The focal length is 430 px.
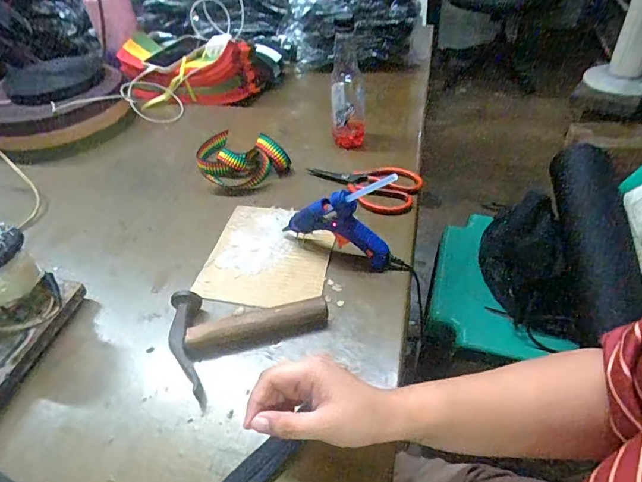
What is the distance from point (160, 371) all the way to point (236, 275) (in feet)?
0.46

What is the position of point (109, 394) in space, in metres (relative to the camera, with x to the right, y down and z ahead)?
(-0.213, 0.154, 0.434)

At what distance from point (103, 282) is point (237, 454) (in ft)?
0.94

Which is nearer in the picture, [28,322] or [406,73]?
[28,322]

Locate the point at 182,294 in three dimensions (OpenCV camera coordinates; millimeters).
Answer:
(-155, 60, 480)

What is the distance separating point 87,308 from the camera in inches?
19.87

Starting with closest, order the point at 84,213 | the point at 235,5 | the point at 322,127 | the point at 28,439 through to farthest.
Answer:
1. the point at 28,439
2. the point at 84,213
3. the point at 322,127
4. the point at 235,5

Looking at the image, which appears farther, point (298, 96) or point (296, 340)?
point (298, 96)

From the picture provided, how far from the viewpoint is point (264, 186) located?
2.205ft

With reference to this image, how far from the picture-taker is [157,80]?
83.1 cm

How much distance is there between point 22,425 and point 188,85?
64.7 cm

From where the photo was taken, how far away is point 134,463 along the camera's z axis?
0.38 meters

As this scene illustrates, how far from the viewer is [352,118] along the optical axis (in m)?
0.71

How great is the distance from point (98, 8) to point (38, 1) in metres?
0.22

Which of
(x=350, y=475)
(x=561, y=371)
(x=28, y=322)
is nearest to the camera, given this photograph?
(x=561, y=371)

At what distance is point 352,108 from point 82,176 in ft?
1.49

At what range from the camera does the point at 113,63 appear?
86.4 centimetres

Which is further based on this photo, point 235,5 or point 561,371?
point 235,5

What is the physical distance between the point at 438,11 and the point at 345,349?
61.94 inches

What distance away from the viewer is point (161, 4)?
936 mm

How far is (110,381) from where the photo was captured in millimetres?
446

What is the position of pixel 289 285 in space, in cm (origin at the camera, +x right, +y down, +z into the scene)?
(-3.7, 5.4, 51.6)

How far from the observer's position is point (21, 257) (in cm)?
45.1
